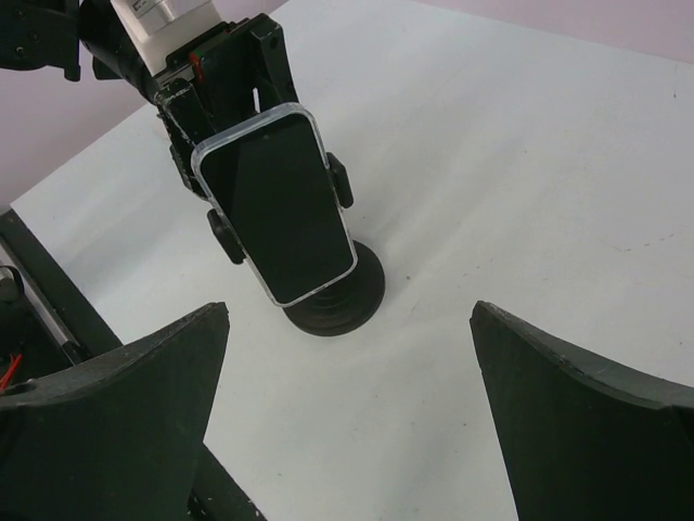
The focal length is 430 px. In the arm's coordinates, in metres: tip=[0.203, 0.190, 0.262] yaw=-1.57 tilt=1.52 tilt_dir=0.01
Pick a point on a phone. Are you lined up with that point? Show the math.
Phone: at (261, 170)
Where the gripper would land if lowered straight down: (411, 457)
Error right in the image ≈ -0.060 m
Error up in the image ≈ 0.121 m
Image right, in the arm's axes = (cos(yaw), sin(yaw)) = (cos(-1.57), sin(-1.57)) = (0.001, -1.000)
Image up, in the arm's axes = (-sin(yaw), cos(yaw)) = (1.000, 0.001)
Move = error right × image right + error up × image up = -0.060 × (0.001, -1.000) + 0.121 × (1.000, 0.001) = (0.121, 0.060) m
Target = tip + move = (0.203, 0.190) + (0.121, 0.060) = (0.324, 0.250) m
Length of the move = √(0.121² + 0.060²) = 0.135 m
Lined up (within 0.02 m)? 0.135 ≥ 0.02, so no
